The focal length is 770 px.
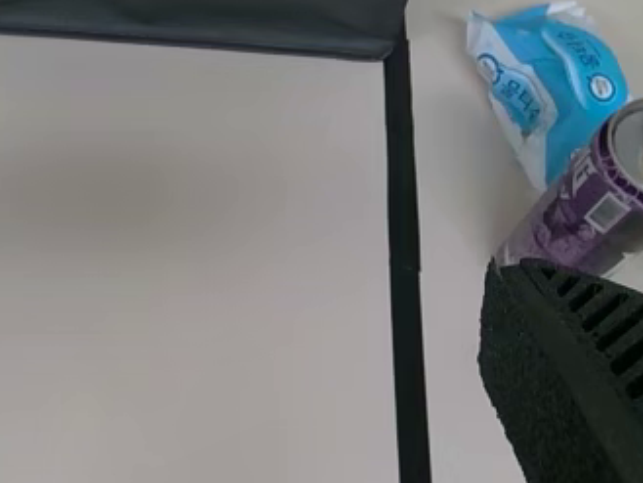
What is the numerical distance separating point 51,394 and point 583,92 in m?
0.355

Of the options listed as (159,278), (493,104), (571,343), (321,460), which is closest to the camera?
(571,343)

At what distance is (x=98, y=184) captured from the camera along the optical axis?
473 millimetres

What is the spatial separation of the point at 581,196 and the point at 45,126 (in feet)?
1.068

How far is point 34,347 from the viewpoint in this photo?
1.402ft

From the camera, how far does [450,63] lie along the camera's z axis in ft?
1.791

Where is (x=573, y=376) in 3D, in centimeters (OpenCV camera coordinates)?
(2.8, 1.5, 8.7)

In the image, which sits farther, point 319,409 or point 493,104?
point 493,104

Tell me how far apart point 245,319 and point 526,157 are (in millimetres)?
213

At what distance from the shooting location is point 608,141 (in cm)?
35.4

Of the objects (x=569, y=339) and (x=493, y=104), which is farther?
(x=493, y=104)

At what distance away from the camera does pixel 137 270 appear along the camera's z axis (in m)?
0.454

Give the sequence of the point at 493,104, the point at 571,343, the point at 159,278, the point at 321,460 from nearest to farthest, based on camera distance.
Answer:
the point at 571,343 < the point at 321,460 < the point at 159,278 < the point at 493,104

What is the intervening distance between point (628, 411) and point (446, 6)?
52.4cm

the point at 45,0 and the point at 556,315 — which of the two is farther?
the point at 45,0

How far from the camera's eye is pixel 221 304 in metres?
0.452

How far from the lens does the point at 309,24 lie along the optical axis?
50.8 cm

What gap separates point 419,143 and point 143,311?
0.693 feet

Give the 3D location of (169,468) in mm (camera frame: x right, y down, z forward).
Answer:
(-83, 122, 411)

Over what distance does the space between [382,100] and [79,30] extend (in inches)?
8.22

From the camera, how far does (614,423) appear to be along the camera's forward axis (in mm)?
80

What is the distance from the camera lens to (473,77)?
543 mm

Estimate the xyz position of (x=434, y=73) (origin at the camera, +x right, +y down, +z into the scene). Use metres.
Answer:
(0.078, -0.117, 0.540)
